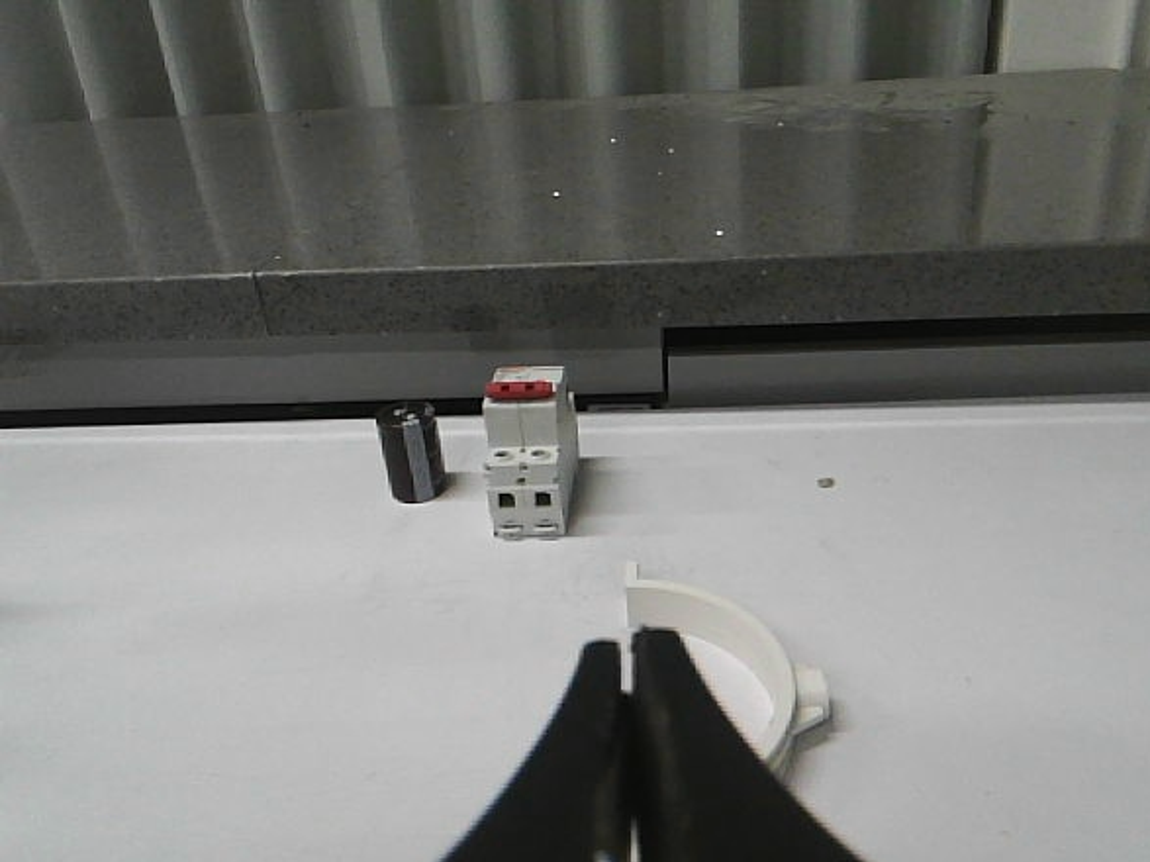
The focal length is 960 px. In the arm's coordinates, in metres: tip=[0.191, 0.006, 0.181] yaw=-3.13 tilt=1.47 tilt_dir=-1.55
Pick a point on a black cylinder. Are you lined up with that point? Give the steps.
Black cylinder: at (406, 422)
Where the gripper would land, going straight down: below the picture
Offset right in the picture ≈ -0.122 m
Offset up in the picture ≈ 0.351 m
Picture right, in the arm's axes = (cos(yaw), sin(yaw)) = (cos(-3.13), sin(-3.13)) = (-1.000, -0.012)
Picture up, in the arm's axes = (-sin(yaw), cos(yaw)) = (0.012, -1.000)
Move = offset right × picture right + offset up × picture up = -0.122 × (-1.000, -0.012) + 0.351 × (0.012, -1.000) = (0.126, -0.350) m
Target = tip + move = (0.191, 0.006) + (0.126, -0.350) = (0.317, -0.344) m
Distance to move = √(0.126² + (-0.350)²) = 0.372 m
Lined up (within 0.02 m)? 0.372 ≥ 0.02, so no
